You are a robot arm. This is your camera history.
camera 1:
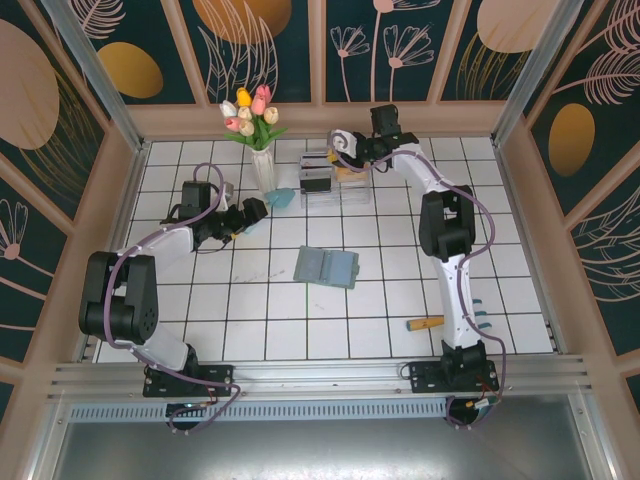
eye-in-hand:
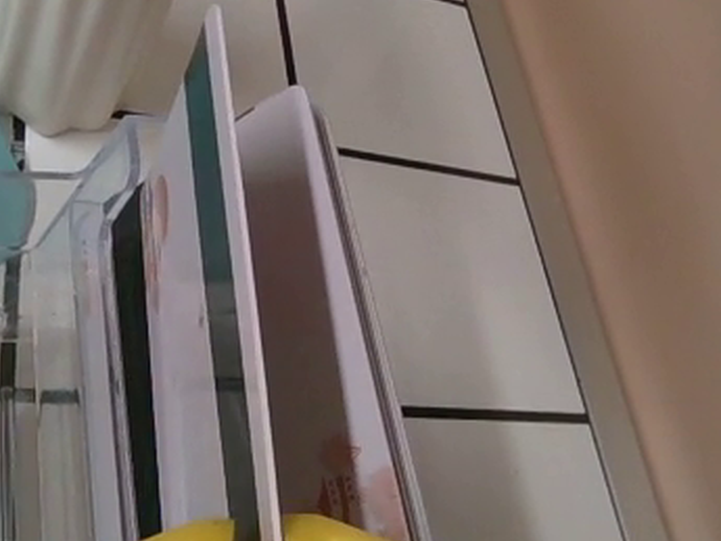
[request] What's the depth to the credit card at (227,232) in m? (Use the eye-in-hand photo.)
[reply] 0.099
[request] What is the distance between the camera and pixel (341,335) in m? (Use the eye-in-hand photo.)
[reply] 0.114
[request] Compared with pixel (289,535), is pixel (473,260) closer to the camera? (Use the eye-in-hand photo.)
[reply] No
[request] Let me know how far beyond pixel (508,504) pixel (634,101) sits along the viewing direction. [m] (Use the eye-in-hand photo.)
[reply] 0.090
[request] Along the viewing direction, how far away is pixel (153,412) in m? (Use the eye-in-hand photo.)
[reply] 0.123
